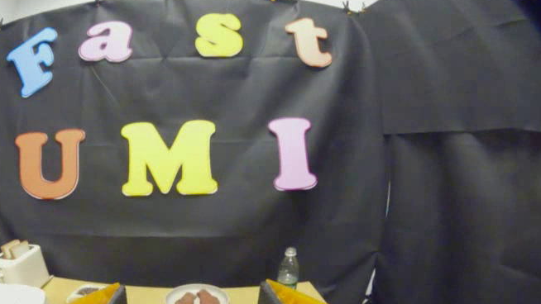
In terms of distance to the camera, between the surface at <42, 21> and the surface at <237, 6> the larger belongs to the surface at <237, 6>.
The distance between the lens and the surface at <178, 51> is 104 cm.
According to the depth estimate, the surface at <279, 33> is 120 cm from the camera.
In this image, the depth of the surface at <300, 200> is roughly 104 cm.
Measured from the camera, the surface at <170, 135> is 97 cm away.
